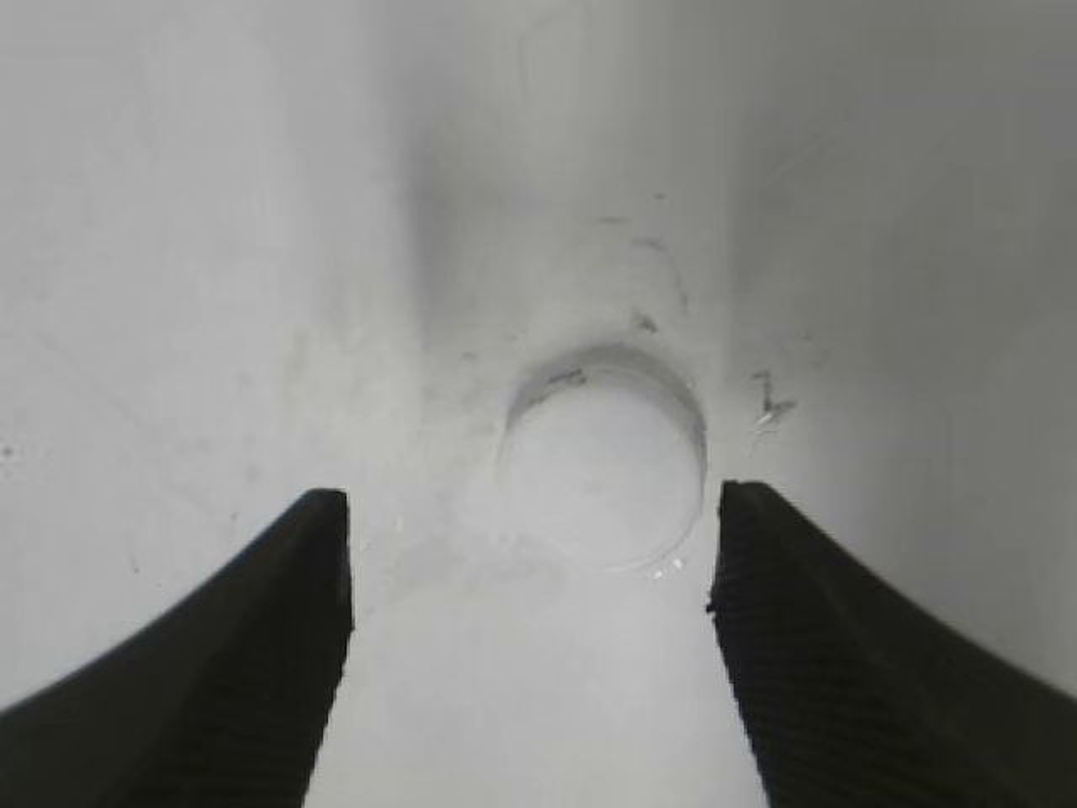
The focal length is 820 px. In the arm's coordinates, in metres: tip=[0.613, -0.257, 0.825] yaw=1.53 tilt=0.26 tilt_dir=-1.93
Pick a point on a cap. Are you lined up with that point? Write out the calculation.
Cap: at (603, 458)
Going straight down, the gripper lands at: (575, 450)
Gap right in the image ≈ 0.005 m
Gap up in the image ≈ -0.002 m
Image right, in the arm's axes = (cos(yaw), sin(yaw)) = (cos(1.53), sin(1.53)) = (0.041, 0.999)
Image up, in the arm's axes = (-sin(yaw), cos(yaw)) = (-0.999, 0.041)
Move = gap right × image right + gap up × image up = 0.005 × (0.041, 0.999) + (-0.002) × (-0.999, 0.041) = (0.002, 0.005) m
New position = tip + move = (0.613, -0.257) + (0.002, 0.005) = (0.615, -0.252) m
Distance to move = √(0.002² + 0.005²) = 0.005 m
Lined up (within 0.02 m)? 0.005 < 0.02, so yes
